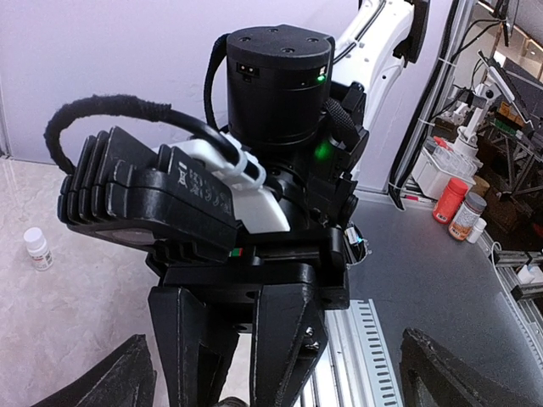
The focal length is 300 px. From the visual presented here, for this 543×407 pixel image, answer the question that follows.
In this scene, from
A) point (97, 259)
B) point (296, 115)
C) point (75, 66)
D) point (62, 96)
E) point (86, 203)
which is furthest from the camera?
point (62, 96)

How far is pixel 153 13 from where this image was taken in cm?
45.7

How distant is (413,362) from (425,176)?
785 millimetres

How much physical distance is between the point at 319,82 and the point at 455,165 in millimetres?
716

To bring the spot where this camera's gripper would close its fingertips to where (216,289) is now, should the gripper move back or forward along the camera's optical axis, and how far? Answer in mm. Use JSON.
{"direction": "forward", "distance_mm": 30}

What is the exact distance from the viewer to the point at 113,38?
1.557 ft

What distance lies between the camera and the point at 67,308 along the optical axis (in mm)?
308

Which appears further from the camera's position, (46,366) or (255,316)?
(46,366)

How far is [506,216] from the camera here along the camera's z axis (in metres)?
2.39

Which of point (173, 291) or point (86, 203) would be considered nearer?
point (86, 203)

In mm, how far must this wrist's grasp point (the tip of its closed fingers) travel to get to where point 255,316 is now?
19

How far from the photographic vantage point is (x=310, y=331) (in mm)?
121

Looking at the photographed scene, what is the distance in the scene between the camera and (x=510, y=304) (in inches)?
18.31

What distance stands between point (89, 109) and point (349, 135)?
0.535 ft

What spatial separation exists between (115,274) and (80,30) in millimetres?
490

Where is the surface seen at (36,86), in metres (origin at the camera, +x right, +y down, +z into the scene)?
(-0.545, -0.270, 0.503)

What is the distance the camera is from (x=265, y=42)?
0.14 m

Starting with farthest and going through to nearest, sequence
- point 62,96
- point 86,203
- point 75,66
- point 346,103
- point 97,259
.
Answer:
point 62,96
point 75,66
point 97,259
point 346,103
point 86,203

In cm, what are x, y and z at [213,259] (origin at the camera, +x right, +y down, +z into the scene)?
(-1.8, 1.7, 9.1)

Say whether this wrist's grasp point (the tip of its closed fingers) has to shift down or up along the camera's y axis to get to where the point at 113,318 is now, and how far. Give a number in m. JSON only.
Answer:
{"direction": "down", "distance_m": 0.092}

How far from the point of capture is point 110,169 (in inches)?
2.38

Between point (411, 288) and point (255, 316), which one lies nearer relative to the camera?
point (255, 316)

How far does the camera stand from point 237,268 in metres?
0.12

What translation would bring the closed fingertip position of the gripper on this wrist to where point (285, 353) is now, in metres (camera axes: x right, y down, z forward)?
(0.004, 0.005, 0.008)

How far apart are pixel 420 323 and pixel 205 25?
635 millimetres

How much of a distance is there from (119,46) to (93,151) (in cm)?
58.2

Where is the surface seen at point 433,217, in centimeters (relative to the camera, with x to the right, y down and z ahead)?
(40.2, 3.4, 67.7)
